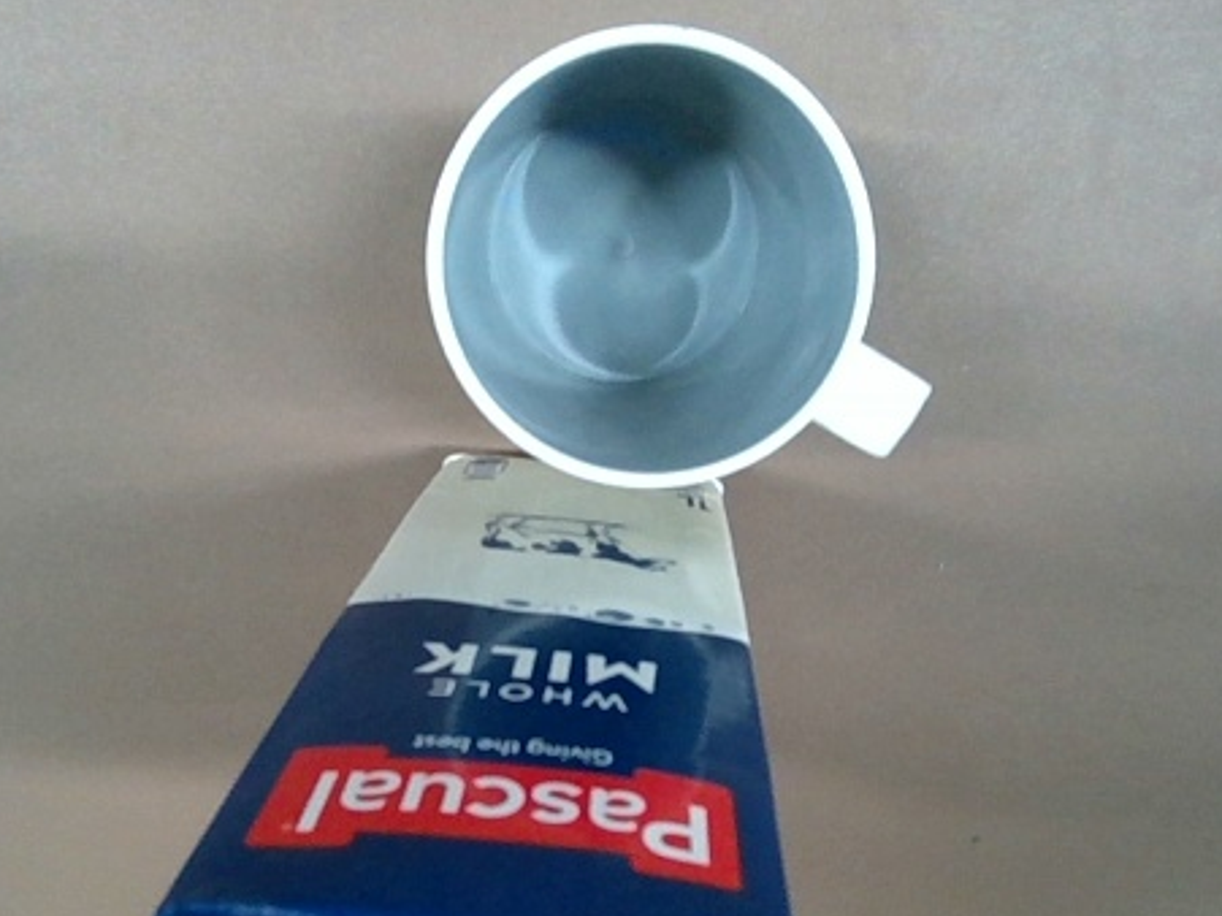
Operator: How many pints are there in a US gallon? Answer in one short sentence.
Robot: There are eight pints in a US gallon.
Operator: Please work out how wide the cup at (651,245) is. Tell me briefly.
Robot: Roughly 79 mm.
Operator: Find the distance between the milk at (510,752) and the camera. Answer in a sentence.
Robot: It's 136 mm away.
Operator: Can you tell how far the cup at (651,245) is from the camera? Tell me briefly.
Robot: Somewhere near 272 mm.
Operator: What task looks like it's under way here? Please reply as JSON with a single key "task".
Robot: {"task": "pouring milk into a mug"}
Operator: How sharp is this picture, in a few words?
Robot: Slightly soft and grainy
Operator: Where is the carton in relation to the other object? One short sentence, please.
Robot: The carton is right next to the white mug, just below it in the picture.
